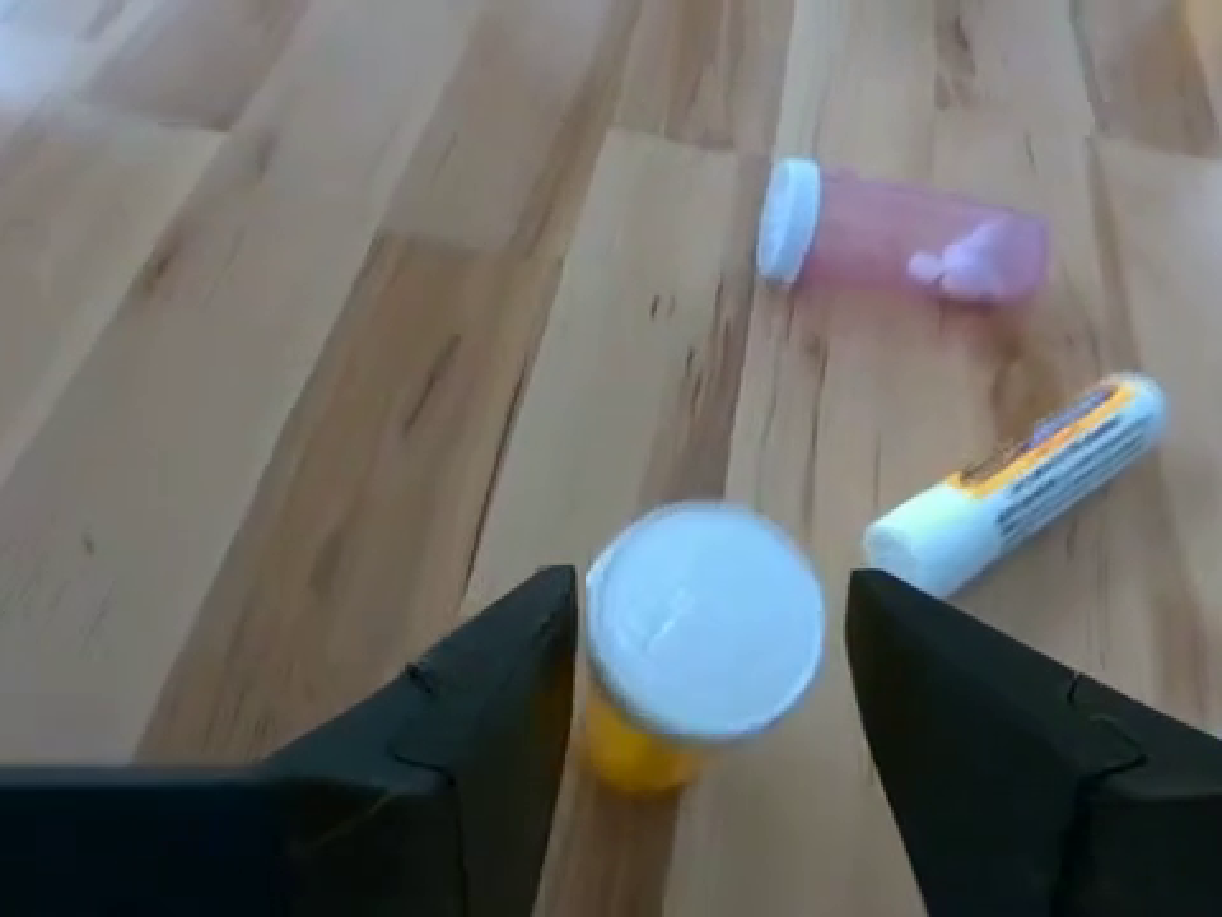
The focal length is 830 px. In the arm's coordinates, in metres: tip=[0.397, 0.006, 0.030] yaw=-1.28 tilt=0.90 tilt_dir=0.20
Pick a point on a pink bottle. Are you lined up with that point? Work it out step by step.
Pink bottle: pixel (859, 233)
Where the gripper would land if lowered straight down: (728, 609)
Offset right in the picture ≈ 0.041 m
Offset up in the picture ≈ 0.106 m
Picture right, in the arm's axes = (cos(yaw), sin(yaw)) = (cos(-1.28), sin(-1.28)) = (0.287, -0.958)
Picture up, in the arm's axes = (-sin(yaw), cos(yaw)) = (0.958, 0.287)
Move = offset right * picture right + offset up * picture up = 0.041 * (0.287, -0.958) + 0.106 * (0.958, 0.287) = (0.113, -0.009) m
Goal = tip + move = (0.397, 0.006) + (0.113, -0.009) = (0.510, -0.003) m
Length of the move = sqrt(0.113^2 + (-0.009)^2) = 0.113 m
Lined up (within 0.02 m)? 0.113 >= 0.02, so no
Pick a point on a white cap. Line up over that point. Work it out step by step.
White cap: pixel (706, 625)
Where the gripper would land if lowered straight down: (728, 609)
Offset right in the picture ≈ -0.007 m
Offset up in the picture ≈ -0.009 m
Picture right, in the arm's axes = (cos(yaw), sin(yaw)) = (cos(-1.28), sin(-1.28)) = (0.287, -0.958)
Picture up, in the arm's axes = (-sin(yaw), cos(yaw)) = (0.958, 0.287)
Move = offset right * picture right + offset up * picture up = -0.007 * (0.287, -0.958) + (-0.009) * (0.958, 0.287) = (-0.011, 0.004) m
Goal = tip + move = (0.397, 0.006) + (-0.011, 0.004) = (0.386, 0.010) m
Length of the move = sqrt((-0.011)^2 + 0.004^2) = 0.012 m
Already lined up (within 0.02 m)? 0.012 < 0.02, so yes
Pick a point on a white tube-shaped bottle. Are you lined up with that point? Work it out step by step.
White tube-shaped bottle: pixel (943, 536)
Where the gripper would land if lowered straight down: (728, 609)
Offset right in the picture ≈ 0.045 m
Offset up in the picture ≈ 0.026 m
Picture right, in the arm's axes = (cos(yaw), sin(yaw)) = (cos(-1.28), sin(-1.28)) = (0.287, -0.958)
Picture up, in the arm's axes = (-sin(yaw), cos(yaw)) = (0.958, 0.287)
Move = offset right * picture right + offset up * picture up = 0.045 * (0.287, -0.958) + 0.026 * (0.958, 0.287) = (0.038, -0.036) m
Goal = tip + move = (0.397, 0.006) + (0.038, -0.036) = (0.435, -0.030) m
Length of the move = sqrt(0.038^2 + (-0.036)^2) = 0.052 m
Lined up (within 0.02 m)? 0.052 >= 0.02, so no
